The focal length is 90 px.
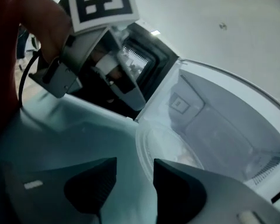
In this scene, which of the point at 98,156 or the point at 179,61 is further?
the point at 179,61

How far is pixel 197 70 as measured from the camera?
0.585 ft

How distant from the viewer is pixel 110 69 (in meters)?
0.100

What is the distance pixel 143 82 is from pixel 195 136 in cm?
34.3

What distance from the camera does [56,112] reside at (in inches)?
6.52

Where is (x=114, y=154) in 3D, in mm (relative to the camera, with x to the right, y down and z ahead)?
(-61, 99, 189)

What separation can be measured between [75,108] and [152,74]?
0.782 ft

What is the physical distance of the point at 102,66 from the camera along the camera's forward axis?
9.7 cm

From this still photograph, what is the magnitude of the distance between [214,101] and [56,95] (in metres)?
0.418

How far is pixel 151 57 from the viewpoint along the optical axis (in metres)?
0.221

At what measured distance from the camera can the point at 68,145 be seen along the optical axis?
0.454 feet

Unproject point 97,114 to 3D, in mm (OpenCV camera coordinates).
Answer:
(-130, 7, 250)

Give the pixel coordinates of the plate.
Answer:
(171, 144)

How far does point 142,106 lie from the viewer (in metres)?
0.164

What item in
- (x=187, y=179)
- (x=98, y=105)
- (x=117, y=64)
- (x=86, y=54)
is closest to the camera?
(x=187, y=179)

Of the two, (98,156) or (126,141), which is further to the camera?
(126,141)

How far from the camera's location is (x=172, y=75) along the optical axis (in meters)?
0.237

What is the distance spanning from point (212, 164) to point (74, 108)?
513mm
